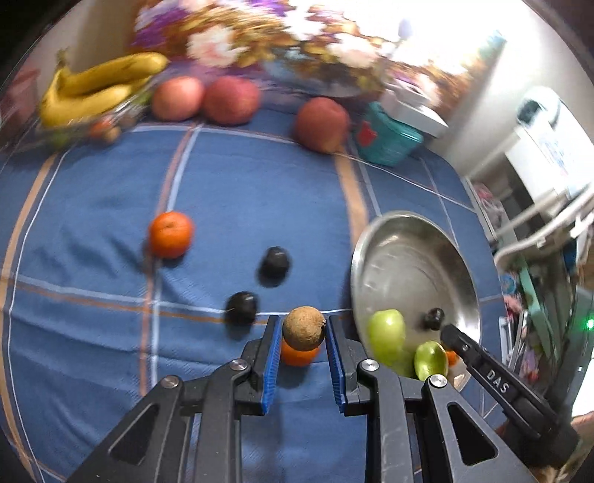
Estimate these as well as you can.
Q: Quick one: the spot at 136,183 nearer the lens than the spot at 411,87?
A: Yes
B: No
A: A
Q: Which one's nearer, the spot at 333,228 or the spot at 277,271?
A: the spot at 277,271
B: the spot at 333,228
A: A
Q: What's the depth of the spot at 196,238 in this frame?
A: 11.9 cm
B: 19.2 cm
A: B
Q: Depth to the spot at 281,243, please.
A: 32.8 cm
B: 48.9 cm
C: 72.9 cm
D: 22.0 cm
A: D
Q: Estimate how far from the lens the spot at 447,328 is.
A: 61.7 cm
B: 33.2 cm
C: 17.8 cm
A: C
